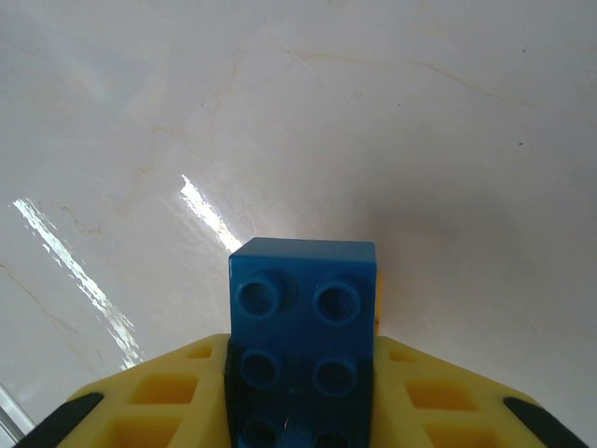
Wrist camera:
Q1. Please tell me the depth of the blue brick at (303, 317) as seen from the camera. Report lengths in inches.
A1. 3.0 inches

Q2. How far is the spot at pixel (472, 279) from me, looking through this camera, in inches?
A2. 4.9 inches

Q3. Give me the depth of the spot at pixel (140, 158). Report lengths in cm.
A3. 14.6 centimeters

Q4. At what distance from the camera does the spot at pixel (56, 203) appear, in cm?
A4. 16.0 centimeters

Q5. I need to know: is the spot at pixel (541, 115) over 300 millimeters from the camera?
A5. No

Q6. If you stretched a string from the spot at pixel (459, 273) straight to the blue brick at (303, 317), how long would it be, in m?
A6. 0.073 meters

